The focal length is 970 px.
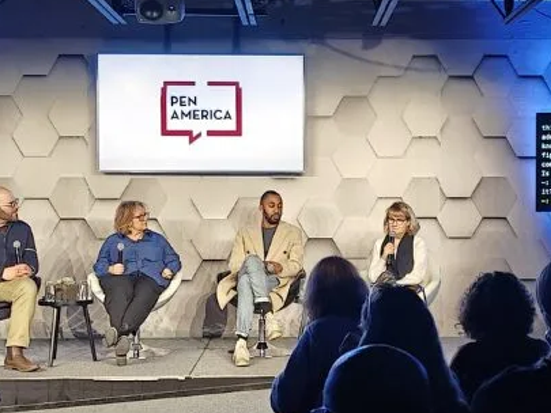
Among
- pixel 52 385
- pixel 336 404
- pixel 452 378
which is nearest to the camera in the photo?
pixel 336 404

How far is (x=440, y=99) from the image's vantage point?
819 centimetres

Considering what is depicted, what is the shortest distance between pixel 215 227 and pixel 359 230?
1198 mm

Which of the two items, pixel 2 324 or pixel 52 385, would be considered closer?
pixel 52 385

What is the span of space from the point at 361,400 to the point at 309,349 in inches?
60.7

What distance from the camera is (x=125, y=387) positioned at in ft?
19.2

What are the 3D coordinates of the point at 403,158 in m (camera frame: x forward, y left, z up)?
(8.16, -1.06, 0.40)

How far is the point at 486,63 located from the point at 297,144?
174 cm

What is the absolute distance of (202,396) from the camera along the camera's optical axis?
18.9ft

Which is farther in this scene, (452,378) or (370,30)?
(370,30)

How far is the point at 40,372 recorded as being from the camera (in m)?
5.96

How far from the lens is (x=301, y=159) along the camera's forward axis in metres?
7.99

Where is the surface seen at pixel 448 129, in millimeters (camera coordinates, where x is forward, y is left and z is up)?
(8201, -1431, 639)

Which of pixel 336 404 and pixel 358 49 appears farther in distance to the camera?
pixel 358 49

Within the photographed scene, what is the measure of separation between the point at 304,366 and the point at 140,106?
206 inches

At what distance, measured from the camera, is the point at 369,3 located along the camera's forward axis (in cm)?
829

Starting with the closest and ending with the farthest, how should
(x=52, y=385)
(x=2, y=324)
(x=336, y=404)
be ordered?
(x=336, y=404), (x=52, y=385), (x=2, y=324)

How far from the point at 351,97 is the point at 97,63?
2.14 metres

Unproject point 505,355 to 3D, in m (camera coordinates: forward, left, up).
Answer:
(2.67, -0.62, -0.40)

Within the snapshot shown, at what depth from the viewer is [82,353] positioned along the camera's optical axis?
271 inches

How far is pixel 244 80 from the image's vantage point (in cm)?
798

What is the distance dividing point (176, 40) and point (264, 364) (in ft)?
9.91

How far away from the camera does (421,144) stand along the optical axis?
8.18 metres
